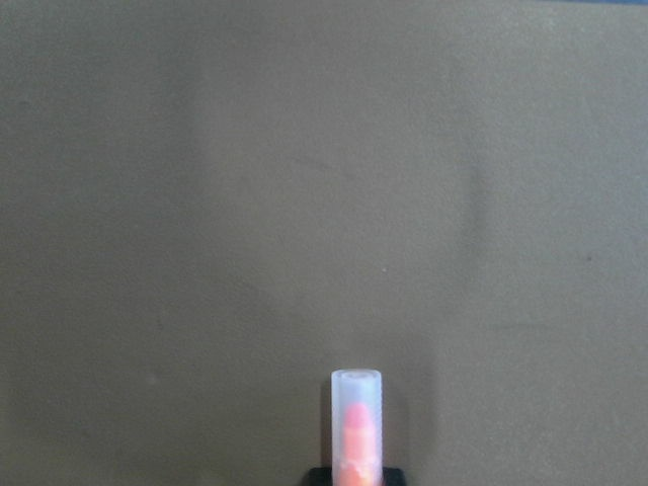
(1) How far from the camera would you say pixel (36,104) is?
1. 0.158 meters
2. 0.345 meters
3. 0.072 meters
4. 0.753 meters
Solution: 1.
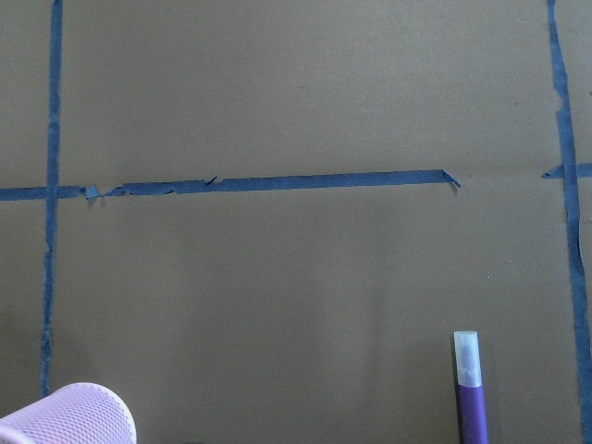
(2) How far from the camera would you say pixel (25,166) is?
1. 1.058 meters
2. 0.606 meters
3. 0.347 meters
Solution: 3.
